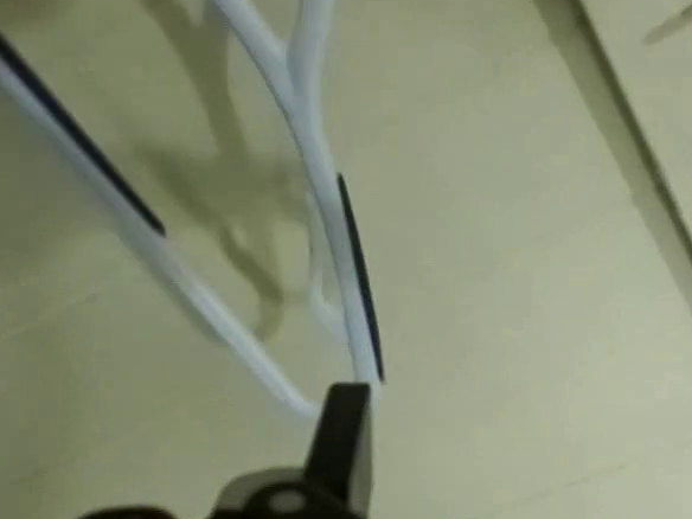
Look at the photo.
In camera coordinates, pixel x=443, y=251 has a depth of 0.383 m.
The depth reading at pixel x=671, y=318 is 0.398 m.
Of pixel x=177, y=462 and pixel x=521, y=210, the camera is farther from pixel x=177, y=462.
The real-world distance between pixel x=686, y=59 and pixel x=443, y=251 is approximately 0.133 m.
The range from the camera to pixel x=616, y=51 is 0.296 m.
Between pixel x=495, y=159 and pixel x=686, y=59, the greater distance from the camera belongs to pixel x=495, y=159.
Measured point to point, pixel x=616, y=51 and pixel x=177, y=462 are 0.326 m apart.
